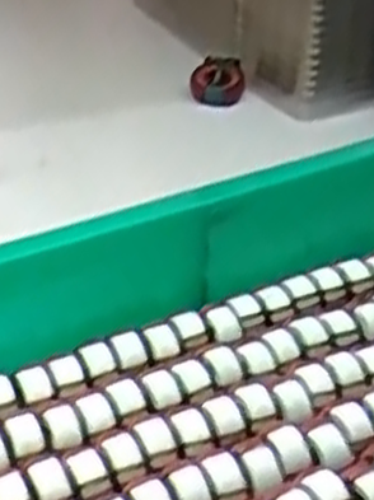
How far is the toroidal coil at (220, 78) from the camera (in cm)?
67.0
